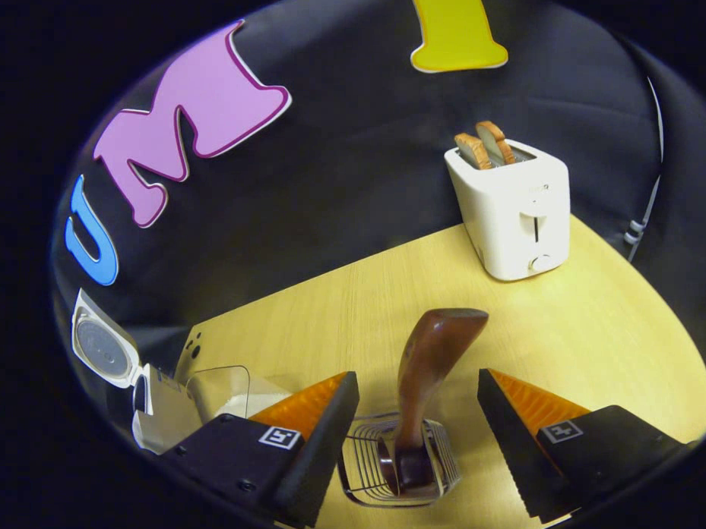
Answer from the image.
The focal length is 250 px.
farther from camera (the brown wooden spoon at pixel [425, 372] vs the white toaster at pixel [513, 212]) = The white toaster.
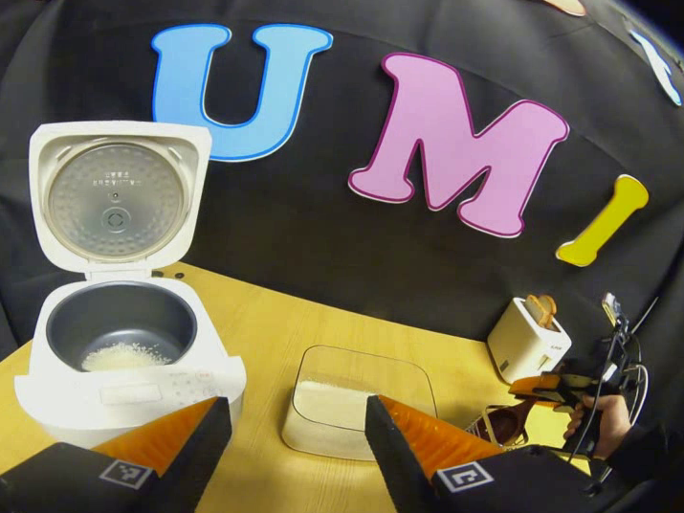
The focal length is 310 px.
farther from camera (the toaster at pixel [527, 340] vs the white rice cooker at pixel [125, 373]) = The toaster.
